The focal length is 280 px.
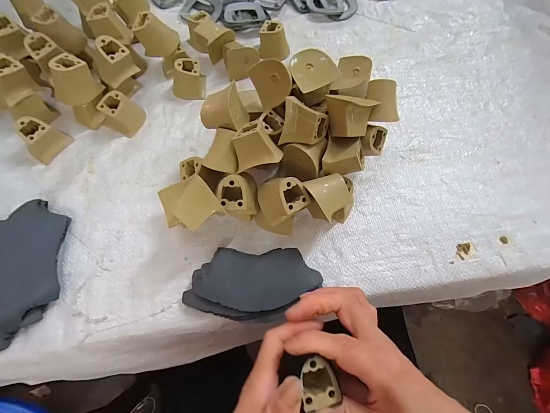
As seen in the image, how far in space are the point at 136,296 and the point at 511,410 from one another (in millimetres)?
1197

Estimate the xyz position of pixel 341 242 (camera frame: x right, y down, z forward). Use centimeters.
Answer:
(7.5, 4.0, 31.2)

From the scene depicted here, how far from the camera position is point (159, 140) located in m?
0.353

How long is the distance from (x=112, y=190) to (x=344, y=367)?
0.992ft

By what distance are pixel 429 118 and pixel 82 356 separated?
493 mm

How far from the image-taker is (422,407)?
0.179 m

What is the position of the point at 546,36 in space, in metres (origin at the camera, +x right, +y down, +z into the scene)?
(0.429, -0.267, 0.438)

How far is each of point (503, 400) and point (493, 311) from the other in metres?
0.269

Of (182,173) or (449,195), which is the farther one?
(449,195)

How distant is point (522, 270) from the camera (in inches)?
12.24

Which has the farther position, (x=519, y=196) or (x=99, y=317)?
(x=519, y=196)

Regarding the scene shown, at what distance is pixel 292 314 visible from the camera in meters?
0.213

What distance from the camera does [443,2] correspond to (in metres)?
0.453

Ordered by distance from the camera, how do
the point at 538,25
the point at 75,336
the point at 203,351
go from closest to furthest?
the point at 75,336 < the point at 203,351 < the point at 538,25

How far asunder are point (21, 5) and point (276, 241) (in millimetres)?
438

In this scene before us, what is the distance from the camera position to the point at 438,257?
12.20 inches

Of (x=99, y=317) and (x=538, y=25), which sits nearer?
(x=99, y=317)

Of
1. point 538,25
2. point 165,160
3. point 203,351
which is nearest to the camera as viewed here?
point 203,351

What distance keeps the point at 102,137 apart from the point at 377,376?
38.5 cm

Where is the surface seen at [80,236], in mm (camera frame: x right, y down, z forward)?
(-212, 33, 303)

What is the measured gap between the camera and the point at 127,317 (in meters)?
0.274

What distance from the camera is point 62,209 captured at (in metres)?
0.312

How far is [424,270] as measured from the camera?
304 millimetres
